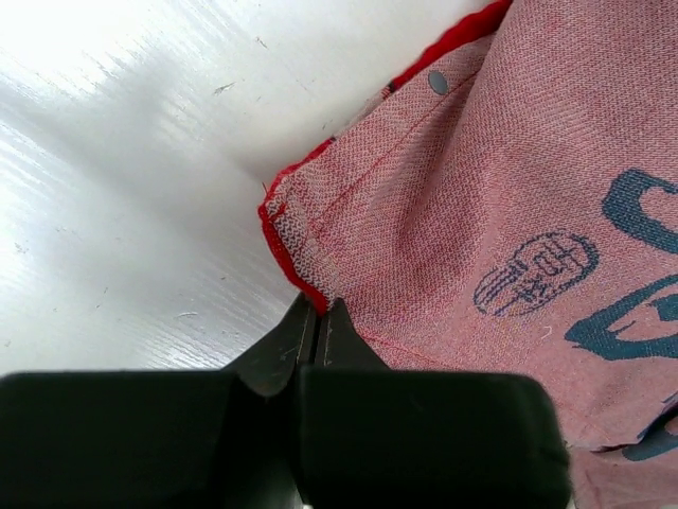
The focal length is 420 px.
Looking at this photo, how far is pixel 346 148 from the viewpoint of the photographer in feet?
0.50

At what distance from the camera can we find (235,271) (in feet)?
0.65

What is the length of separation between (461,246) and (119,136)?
0.14 meters

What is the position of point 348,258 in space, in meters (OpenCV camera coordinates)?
(0.003, 0.001, 0.154)

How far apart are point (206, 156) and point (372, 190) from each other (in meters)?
0.07

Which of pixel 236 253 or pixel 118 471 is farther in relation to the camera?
pixel 236 253

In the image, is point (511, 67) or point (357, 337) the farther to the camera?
point (511, 67)

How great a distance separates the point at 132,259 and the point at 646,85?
207mm

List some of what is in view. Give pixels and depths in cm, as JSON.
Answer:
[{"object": "pillowcase", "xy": [477, 212], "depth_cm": 16.1}, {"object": "small snap", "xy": [438, 82], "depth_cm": 16.3}]

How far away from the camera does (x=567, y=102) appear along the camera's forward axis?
150 millimetres

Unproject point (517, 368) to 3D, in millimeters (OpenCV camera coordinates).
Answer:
(100, 63, 234)

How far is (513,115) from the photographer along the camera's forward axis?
15.0 cm

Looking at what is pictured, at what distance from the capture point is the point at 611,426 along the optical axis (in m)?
0.31

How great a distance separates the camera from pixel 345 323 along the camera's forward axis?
0.11 metres

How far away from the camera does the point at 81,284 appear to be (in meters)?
0.17

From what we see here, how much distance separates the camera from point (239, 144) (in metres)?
0.18

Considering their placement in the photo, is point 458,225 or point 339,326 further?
point 458,225

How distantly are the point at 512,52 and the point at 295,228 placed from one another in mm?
99
